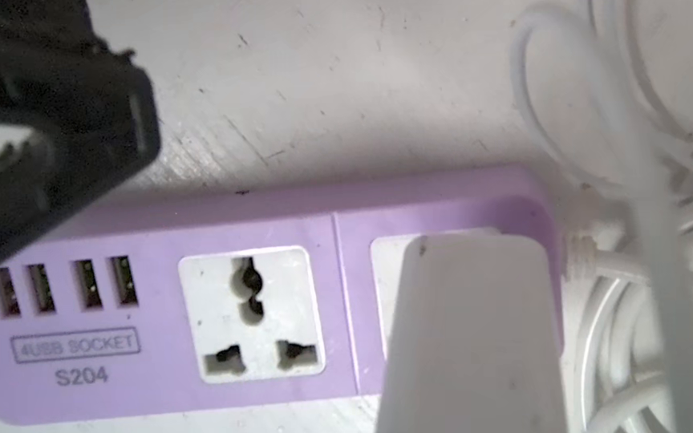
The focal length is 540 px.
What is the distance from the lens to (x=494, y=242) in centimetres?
9.7

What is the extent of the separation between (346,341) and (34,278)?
0.271 ft

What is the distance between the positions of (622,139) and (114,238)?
0.14 metres

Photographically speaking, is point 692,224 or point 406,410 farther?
point 692,224

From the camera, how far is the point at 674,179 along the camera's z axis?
5.85 inches

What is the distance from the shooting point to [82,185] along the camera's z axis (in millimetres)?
91

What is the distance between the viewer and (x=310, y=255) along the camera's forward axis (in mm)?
145

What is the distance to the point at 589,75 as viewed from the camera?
0.15 metres

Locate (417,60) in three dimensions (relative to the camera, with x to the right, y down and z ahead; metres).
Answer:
(0.022, -0.043, 0.156)

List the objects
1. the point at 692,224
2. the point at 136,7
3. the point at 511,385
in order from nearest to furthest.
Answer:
the point at 511,385, the point at 692,224, the point at 136,7

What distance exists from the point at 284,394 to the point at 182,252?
44mm

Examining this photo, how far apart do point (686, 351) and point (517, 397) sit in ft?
0.40

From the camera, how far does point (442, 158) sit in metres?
0.16

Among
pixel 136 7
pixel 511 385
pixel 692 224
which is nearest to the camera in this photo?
pixel 511 385

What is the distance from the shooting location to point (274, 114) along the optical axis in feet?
0.56

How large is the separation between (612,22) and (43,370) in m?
0.18

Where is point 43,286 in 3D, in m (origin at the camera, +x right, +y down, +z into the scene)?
(-0.076, 0.016, 0.165)

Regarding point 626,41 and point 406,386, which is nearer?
point 406,386

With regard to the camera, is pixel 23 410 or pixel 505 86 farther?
pixel 23 410

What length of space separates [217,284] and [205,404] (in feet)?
0.11

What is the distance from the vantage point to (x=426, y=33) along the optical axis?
15.4 centimetres

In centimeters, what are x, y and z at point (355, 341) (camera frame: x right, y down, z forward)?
(0.4, 3.1, 14.9)

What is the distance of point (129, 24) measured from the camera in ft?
0.56
